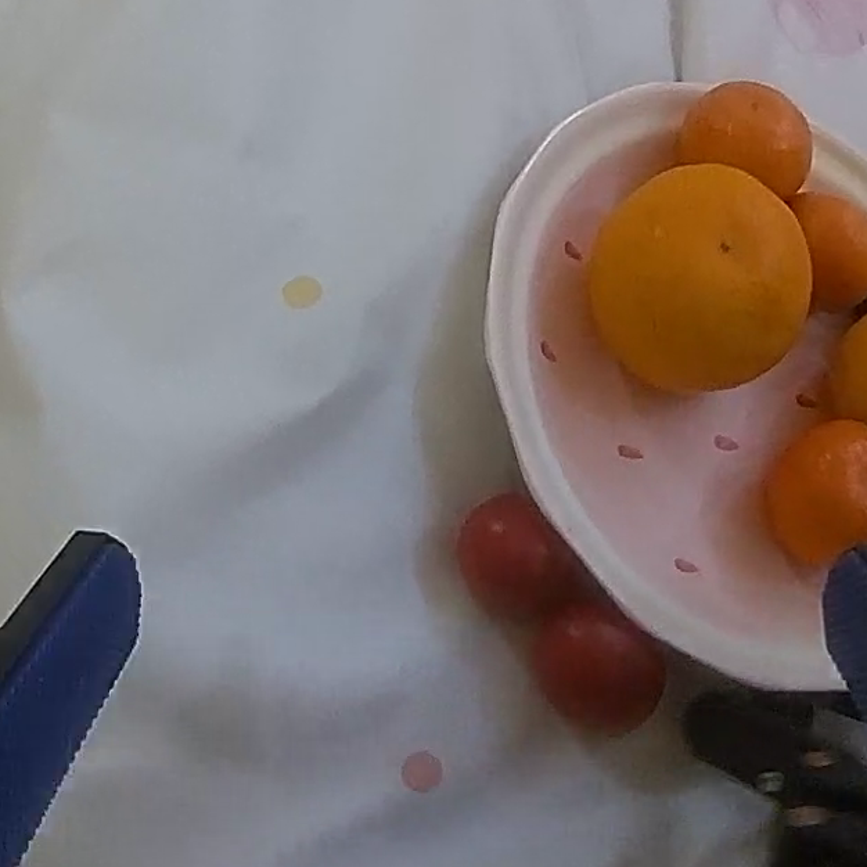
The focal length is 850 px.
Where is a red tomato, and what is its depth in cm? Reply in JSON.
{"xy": [600, 671], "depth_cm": 18.8}
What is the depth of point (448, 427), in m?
0.22
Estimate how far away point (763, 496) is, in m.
0.24
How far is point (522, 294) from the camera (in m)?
0.23
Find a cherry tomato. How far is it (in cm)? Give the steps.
Location: (515, 564)
Opposite edges: (471, 592), (554, 532)
Span in the image = √((554 - 471)² + (592 - 532)²) = 102 px
Physical span ≈ 2.5 cm
Depth = focal length · physical span / span in the image = 850 · 2.5 / 102 = 20.8 cm
